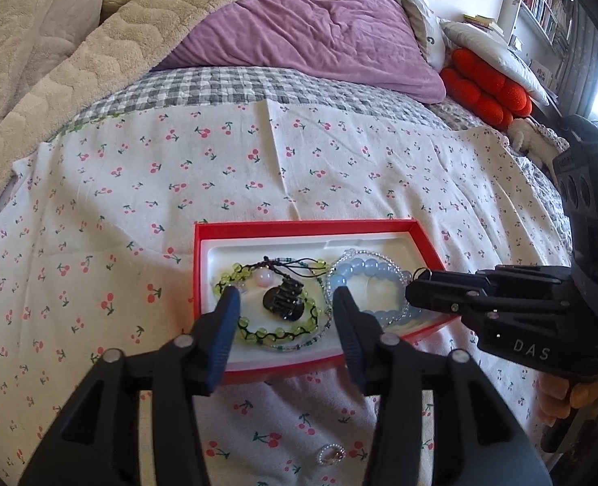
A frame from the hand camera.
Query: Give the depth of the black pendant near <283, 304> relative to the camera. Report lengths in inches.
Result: 5.4 in.
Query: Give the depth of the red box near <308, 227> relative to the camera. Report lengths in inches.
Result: 6.7 in.
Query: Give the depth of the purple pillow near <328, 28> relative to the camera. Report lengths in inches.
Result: 16.4 in.
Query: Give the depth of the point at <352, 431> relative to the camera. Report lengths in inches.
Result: 5.3 in.
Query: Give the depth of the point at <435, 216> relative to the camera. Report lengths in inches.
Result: 10.6 in.
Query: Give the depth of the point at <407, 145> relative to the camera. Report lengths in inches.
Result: 13.4 in.
